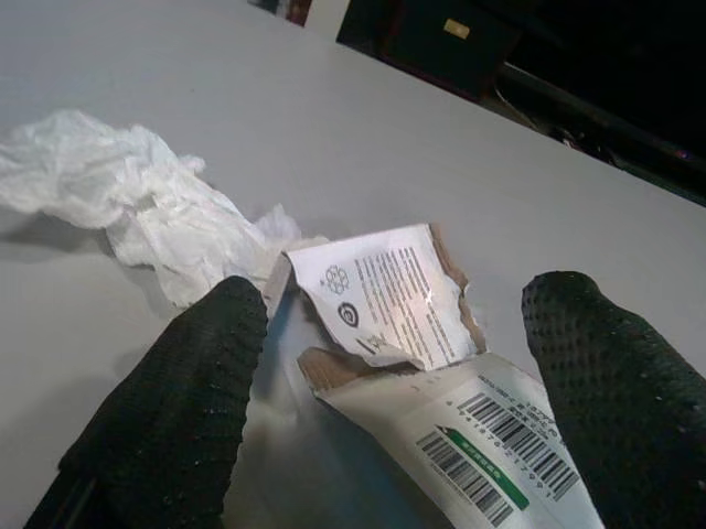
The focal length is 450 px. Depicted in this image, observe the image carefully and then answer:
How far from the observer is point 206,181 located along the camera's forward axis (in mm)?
194

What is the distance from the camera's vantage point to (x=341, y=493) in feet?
0.39

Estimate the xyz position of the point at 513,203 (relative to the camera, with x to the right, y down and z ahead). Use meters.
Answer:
(0.107, -0.043, 0.307)

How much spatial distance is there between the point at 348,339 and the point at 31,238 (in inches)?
3.99

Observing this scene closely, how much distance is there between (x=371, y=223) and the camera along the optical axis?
219mm

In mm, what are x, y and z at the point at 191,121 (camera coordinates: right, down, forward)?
(-83, -72, 223)

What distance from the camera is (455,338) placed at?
169 millimetres

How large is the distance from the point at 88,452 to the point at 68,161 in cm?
10.1

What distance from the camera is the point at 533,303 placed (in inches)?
3.92

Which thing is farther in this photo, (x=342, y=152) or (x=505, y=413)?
(x=342, y=152)

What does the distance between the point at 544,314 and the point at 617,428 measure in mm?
29

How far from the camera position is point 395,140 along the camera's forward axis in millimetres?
308

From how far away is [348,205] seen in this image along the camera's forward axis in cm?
22.1

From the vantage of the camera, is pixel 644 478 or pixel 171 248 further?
pixel 171 248

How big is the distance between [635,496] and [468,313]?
115 mm

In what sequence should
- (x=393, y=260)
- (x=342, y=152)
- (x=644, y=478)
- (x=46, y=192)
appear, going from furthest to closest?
(x=342, y=152) → (x=393, y=260) → (x=46, y=192) → (x=644, y=478)

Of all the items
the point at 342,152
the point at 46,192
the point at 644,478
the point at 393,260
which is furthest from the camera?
the point at 342,152

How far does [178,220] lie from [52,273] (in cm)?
3.8

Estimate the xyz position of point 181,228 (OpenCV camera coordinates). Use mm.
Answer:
(-57, -12, 144)

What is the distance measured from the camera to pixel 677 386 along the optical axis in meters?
0.06

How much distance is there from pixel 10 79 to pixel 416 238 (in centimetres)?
18.6

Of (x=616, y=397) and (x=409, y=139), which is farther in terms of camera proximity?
(x=409, y=139)

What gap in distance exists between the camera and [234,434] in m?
0.08
